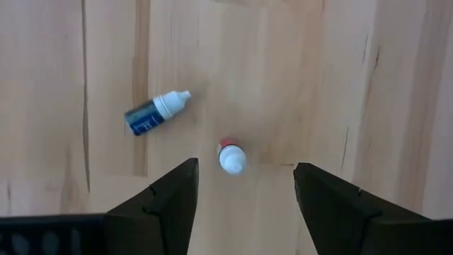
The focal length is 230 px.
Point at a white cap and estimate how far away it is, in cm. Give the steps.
Location: (231, 159)
Edge pixels: (232, 145), (232, 174)
Apparent size = 174 - 145 = 29 px
Real size ~ 2.0 cm
Distance from the camera = focal length * real size / apparent size = 230 * 2.0 / 29 = 15.9 cm
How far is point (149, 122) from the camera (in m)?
0.16
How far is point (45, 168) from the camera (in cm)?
17.1
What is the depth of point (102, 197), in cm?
17.9
